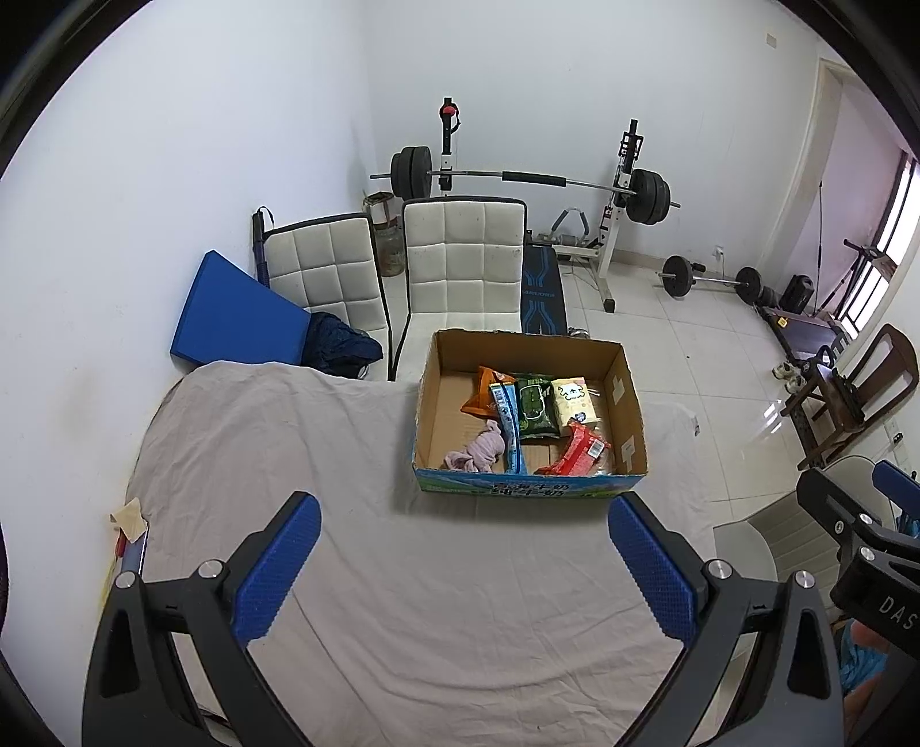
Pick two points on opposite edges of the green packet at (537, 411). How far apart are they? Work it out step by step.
Actual size: about 10.9 cm
Endpoints: (533, 374), (540, 438)
Size in pixels = sqrt((540 - 533)^2 + (438 - 374)^2) = 64 px
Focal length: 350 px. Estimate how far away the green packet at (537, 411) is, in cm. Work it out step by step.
Depth = focal length * actual size / size in pixels = 350 * 10.9 / 64 = 59.6 cm
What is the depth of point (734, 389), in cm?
154.0
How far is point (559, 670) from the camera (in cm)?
35.6
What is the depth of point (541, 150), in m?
1.652
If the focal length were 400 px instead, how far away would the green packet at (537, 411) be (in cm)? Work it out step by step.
Depth = focal length * actual size / size in pixels = 400 * 10.9 / 64 = 68.1 cm
